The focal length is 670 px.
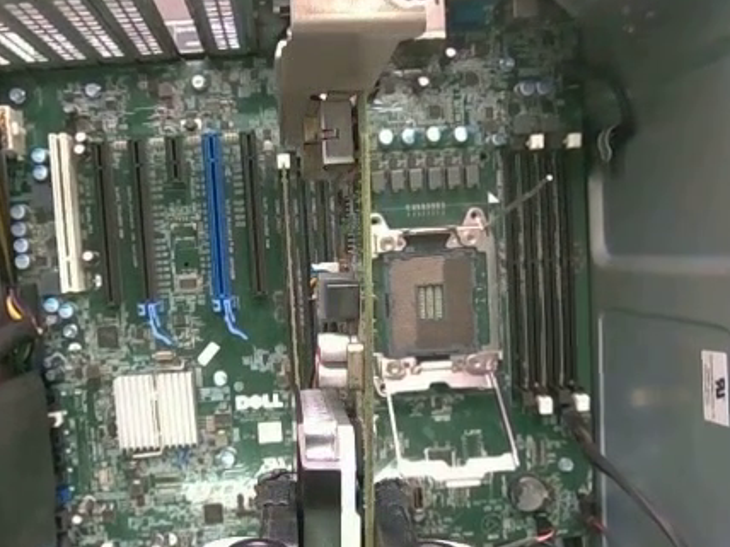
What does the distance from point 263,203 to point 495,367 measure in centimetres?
15.9

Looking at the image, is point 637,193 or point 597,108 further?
point 597,108

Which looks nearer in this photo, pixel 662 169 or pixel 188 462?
pixel 662 169

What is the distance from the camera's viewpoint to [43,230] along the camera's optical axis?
1.171 ft

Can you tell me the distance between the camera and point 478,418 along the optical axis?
39.0cm

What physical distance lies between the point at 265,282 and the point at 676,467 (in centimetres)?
22.1

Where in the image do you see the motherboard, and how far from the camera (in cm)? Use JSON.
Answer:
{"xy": [139, 326], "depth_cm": 36.5}

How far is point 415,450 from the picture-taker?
0.386 metres

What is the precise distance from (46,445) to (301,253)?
0.172 meters

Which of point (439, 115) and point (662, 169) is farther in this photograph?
point (439, 115)

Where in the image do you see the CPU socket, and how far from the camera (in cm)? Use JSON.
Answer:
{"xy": [430, 302], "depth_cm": 38.3}

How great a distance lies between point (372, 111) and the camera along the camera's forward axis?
378 mm

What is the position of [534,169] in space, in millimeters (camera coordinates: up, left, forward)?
(57, -93, 386)

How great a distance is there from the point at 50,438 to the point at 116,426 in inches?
1.51

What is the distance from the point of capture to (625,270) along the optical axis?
0.363 metres

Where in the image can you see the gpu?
(328, 462)

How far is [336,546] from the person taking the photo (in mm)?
133

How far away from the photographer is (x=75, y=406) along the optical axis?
36.2cm

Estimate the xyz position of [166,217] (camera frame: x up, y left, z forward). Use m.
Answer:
(0.031, 0.110, 0.366)

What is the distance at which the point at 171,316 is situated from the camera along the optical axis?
0.367m
